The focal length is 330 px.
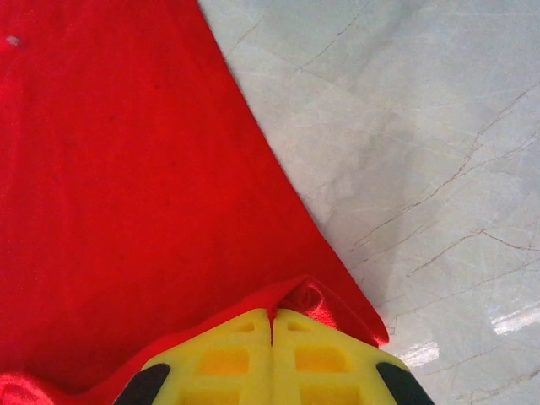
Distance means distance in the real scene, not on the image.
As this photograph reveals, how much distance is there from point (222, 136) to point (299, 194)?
0.05m

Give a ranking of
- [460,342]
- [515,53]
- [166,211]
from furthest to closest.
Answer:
1. [166,211]
2. [460,342]
3. [515,53]

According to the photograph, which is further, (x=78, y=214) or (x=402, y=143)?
(x=78, y=214)

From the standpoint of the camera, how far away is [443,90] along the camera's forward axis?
0.470ft

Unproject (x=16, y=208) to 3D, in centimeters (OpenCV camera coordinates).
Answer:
(-18.1, 0.4, 23.8)

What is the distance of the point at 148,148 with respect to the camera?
19.5cm

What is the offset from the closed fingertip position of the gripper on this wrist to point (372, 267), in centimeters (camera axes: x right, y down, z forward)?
(5.1, -0.4, 7.0)

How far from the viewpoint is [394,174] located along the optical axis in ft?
0.51

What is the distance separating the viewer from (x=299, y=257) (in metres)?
0.17

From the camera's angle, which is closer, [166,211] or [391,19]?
[391,19]

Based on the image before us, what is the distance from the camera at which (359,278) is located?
0.17 metres

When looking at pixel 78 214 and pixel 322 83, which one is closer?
pixel 322 83

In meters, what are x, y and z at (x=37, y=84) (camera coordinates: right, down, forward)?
(-0.151, -0.078, 0.217)

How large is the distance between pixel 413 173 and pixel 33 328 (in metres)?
0.28

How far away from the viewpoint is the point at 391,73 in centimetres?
14.9

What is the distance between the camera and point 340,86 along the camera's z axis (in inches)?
6.18

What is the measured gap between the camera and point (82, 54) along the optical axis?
20.2cm

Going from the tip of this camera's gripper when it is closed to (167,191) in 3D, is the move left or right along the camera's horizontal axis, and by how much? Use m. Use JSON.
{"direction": "left", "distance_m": 0.059}

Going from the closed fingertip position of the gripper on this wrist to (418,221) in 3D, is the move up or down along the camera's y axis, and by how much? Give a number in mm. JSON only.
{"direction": "up", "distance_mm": 27}

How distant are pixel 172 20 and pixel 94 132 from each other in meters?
0.08

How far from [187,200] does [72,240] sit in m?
0.10

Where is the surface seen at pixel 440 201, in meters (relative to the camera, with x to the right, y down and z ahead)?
(0.079, -0.001, 0.149)

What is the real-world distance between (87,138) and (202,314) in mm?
132

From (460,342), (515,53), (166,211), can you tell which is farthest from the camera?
(166,211)

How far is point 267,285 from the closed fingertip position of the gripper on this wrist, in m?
0.08

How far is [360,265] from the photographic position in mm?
165

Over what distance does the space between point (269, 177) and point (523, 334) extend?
0.14m
